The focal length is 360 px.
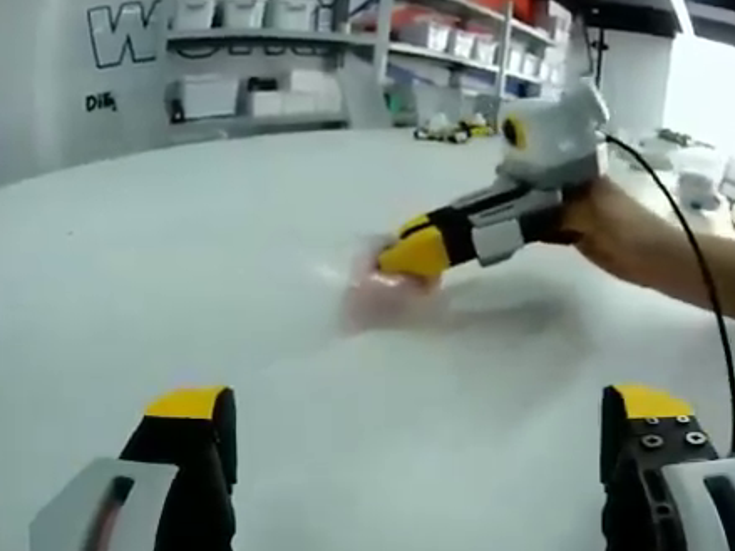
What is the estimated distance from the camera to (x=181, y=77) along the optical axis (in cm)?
184.5

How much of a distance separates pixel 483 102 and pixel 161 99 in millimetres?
2791

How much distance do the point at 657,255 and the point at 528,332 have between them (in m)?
0.118

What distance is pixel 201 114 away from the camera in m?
1.943

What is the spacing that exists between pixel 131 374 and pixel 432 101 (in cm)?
284.2

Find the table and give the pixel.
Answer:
(211, 255)

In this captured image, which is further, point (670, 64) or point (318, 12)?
point (670, 64)

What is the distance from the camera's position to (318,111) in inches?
87.73

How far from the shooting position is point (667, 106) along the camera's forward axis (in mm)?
3154

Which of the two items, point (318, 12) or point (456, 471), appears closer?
point (456, 471)

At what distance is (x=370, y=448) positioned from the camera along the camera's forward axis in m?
0.161

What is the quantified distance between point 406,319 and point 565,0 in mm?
5307

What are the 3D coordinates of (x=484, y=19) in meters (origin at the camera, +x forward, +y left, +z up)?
(2.600, -1.047, 2.437)

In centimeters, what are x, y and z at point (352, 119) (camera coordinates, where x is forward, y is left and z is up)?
(147.0, 8.1, 68.5)

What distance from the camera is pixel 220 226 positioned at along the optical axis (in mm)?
389

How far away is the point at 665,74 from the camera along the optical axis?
9.809 feet

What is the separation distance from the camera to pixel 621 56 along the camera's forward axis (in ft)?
11.267

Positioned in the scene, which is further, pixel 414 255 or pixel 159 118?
pixel 159 118

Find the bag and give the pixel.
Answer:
(375,290)
